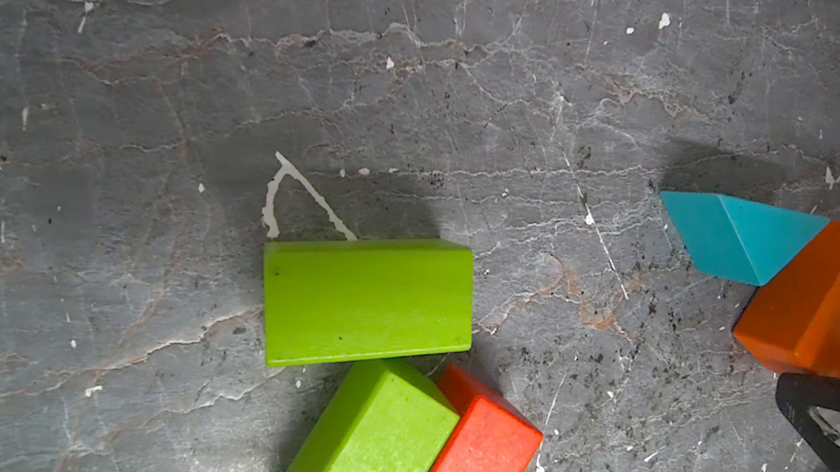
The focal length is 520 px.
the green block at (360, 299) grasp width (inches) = 1.2
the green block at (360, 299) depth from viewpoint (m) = 0.144
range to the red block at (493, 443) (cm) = 16.2
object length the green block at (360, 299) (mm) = 59
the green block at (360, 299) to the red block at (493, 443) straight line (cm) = 6.2
